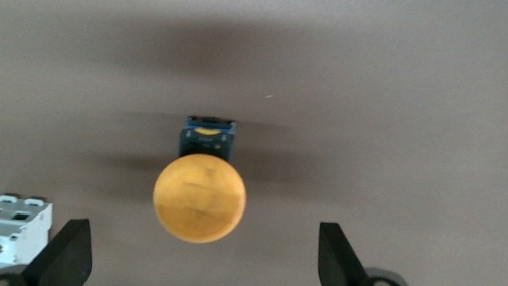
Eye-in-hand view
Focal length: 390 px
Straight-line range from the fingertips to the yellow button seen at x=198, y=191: 18 millimeters.
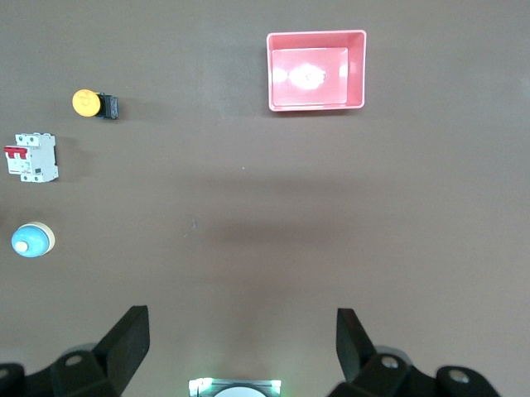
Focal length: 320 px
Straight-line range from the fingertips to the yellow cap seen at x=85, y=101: 445 millimeters.
